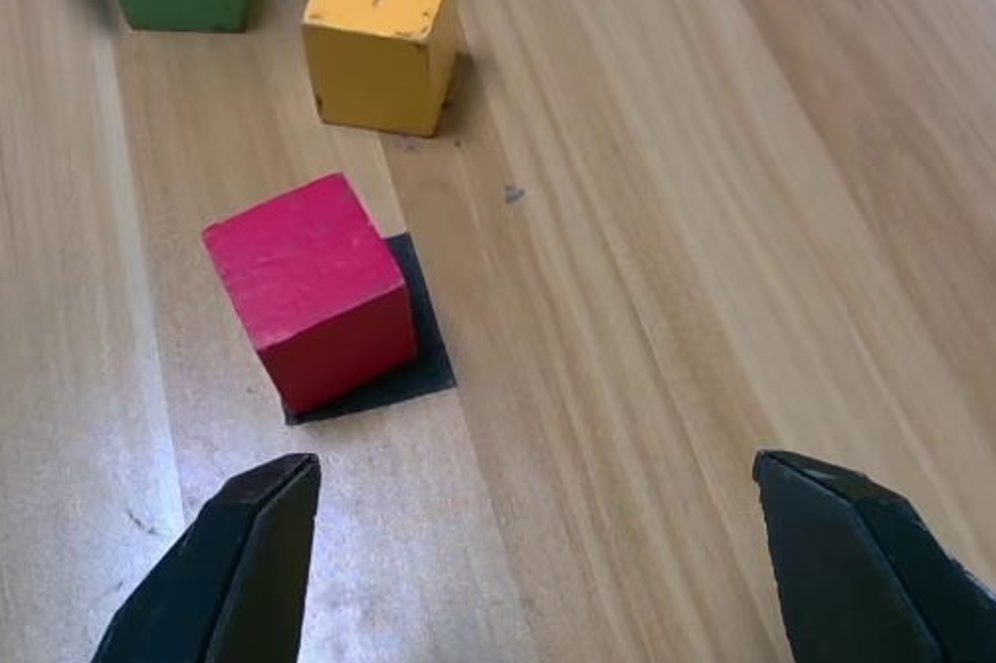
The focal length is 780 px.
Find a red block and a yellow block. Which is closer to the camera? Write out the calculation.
Red block: pixel (311, 274), depth ≈ 18.7 cm
Yellow block: pixel (381, 34), depth ≈ 21.8 cm
Compare the depths: 18.7 < 21.8
Answer: red block
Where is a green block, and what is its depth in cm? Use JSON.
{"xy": [200, 6], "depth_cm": 25.9}
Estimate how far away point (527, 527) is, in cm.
20.4
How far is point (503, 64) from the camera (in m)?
0.262
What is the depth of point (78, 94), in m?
0.257
